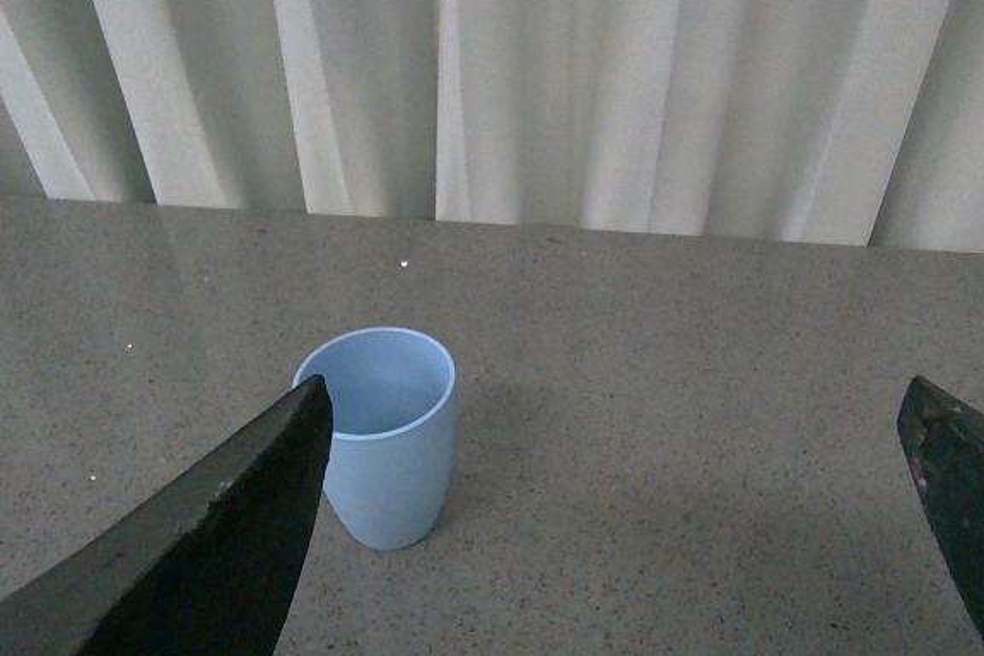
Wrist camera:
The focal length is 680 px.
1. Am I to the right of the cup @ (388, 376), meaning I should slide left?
Yes.
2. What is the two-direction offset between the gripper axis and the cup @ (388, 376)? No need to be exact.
Left 10 cm, then down 18 cm.
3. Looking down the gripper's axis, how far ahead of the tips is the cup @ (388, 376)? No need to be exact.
About 22 cm.
